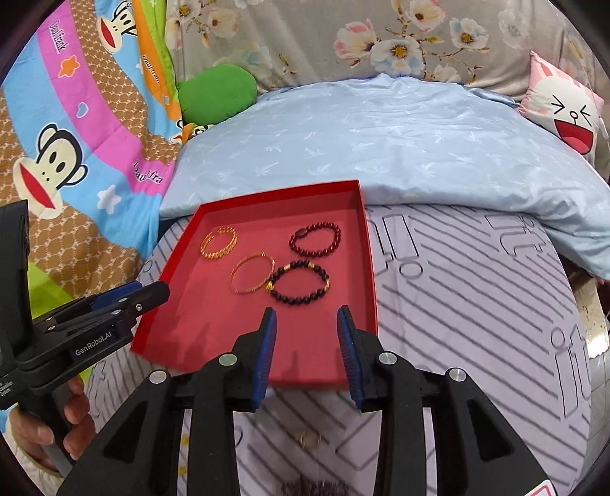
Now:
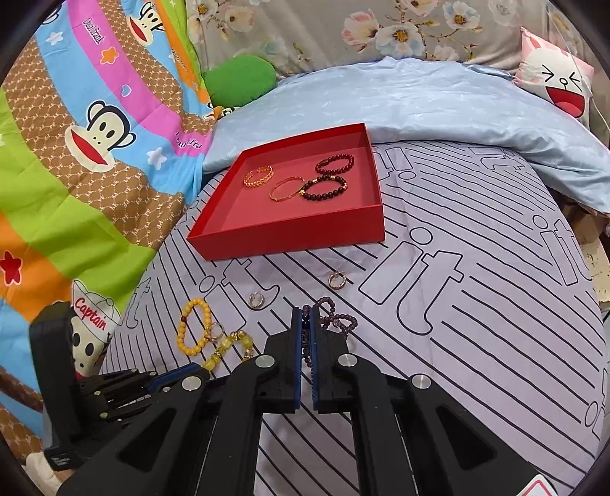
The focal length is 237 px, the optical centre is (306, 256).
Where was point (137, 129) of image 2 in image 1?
[90, 160]
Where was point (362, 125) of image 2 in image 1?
[355, 182]
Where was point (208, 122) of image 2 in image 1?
[174, 147]
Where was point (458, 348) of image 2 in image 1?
out of view
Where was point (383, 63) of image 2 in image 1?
[377, 82]
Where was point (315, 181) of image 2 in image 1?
[287, 269]
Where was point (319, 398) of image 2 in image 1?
on the gripper
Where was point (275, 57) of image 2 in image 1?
[258, 68]
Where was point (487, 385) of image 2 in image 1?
out of view
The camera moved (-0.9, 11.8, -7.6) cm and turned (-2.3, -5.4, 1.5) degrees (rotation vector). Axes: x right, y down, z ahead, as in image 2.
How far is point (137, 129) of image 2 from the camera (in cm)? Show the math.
Match in image 1: (90, 160)
Lens distortion: too large to triangulate
Depth ≈ 43.2 cm
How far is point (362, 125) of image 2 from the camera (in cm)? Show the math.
Match in image 1: (355, 182)
Lens distortion: too large to triangulate
Depth ≈ 35.3 cm
